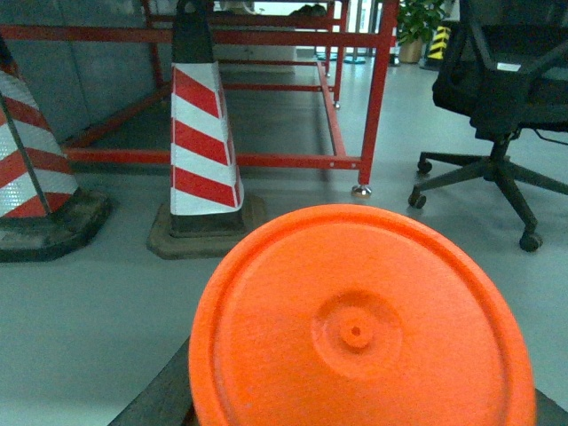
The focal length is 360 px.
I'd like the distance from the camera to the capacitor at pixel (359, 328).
Approximately 6.6 cm.
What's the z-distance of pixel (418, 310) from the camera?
Approximately 6.6 cm.
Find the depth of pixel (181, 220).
Approximately 106.2 cm.
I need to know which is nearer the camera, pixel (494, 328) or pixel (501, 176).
Pixel (494, 328).
